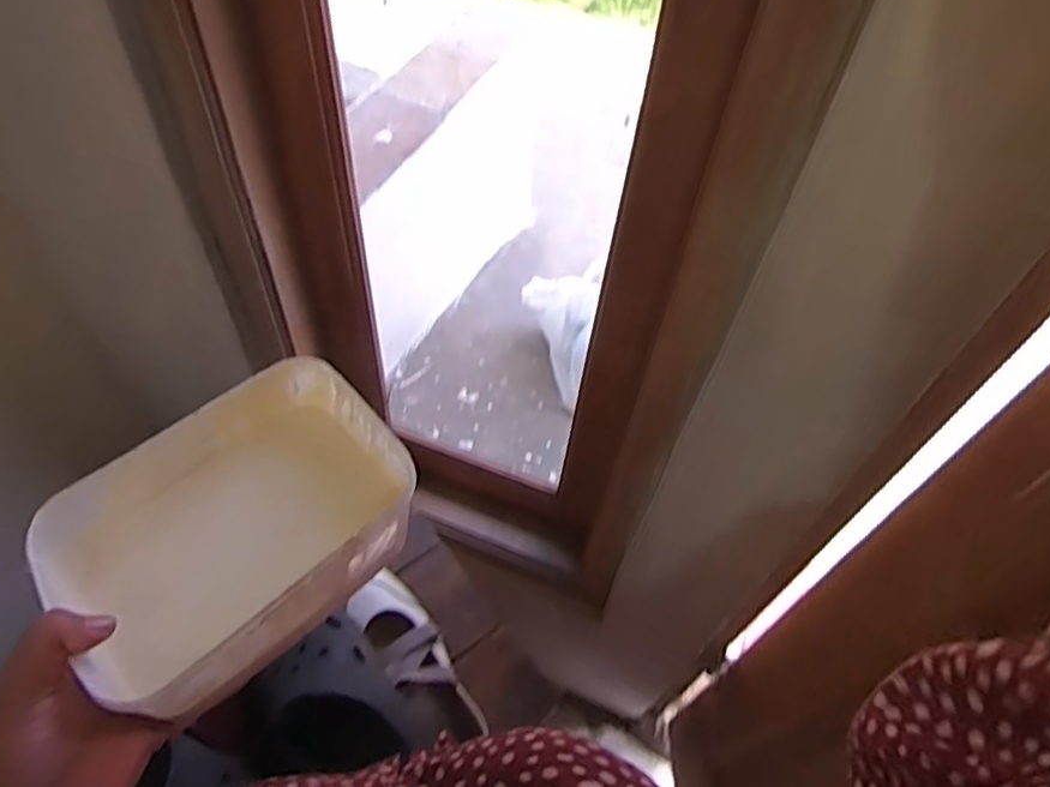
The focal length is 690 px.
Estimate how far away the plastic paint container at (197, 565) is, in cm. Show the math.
Endpoints: (70, 665), (412, 461)
Physical size ≈ 24.1 cm
Apparent size = sqrt((412 - 70)^2 + (665 - 461)^2) = 398 px
Depth = focal length * physical size / apparent size = 690 * 24.1 / 398 = 41.8 cm
